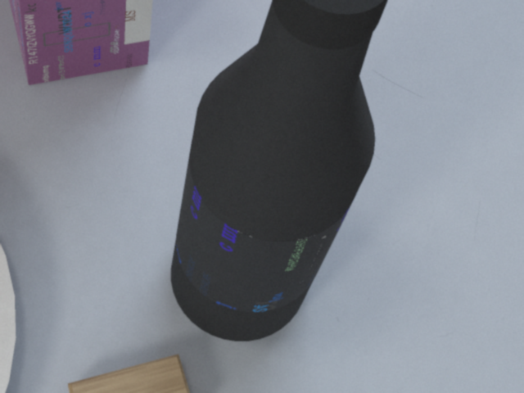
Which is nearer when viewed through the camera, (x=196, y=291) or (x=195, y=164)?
(x=195, y=164)

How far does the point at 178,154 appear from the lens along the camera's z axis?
525 millimetres

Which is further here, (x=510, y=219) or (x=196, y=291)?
(x=510, y=219)

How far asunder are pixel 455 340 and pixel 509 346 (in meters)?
0.024

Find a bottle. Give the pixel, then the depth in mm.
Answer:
[274,168], 354 mm

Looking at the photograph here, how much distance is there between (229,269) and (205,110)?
0.074 m

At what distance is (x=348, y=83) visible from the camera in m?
0.328

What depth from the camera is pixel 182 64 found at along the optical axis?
545 mm

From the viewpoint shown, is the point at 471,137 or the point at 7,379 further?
the point at 471,137

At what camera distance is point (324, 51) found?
1.009ft

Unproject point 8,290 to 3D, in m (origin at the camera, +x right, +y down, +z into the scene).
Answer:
(-0.104, 0.038, 0.473)

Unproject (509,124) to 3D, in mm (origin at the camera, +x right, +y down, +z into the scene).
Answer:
(119, -35, 555)

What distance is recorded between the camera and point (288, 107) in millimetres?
335

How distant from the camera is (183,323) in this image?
493 millimetres

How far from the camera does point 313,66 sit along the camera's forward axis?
315 millimetres

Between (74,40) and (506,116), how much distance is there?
8.17 inches

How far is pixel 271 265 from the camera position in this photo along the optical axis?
1.345ft

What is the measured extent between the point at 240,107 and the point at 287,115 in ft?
0.059
